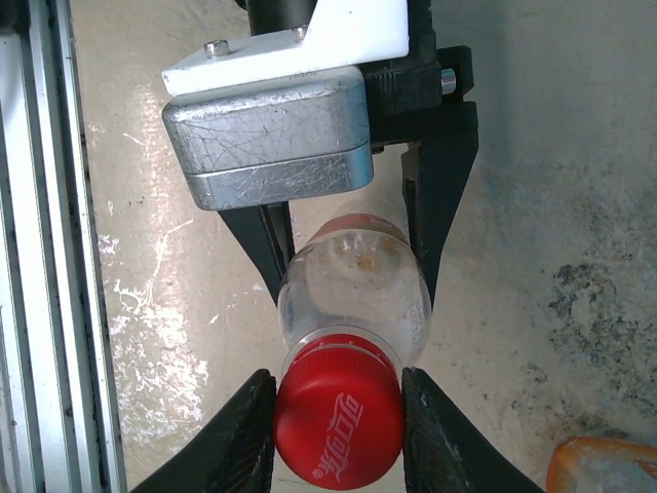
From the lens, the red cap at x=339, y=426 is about 88 millimetres away.
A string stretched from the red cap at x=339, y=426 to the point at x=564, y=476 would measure 313 millimetres.
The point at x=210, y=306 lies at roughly 331 millimetres from the camera.
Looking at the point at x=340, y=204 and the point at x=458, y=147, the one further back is the point at x=340, y=204.
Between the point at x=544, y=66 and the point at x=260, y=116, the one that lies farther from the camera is the point at x=544, y=66.
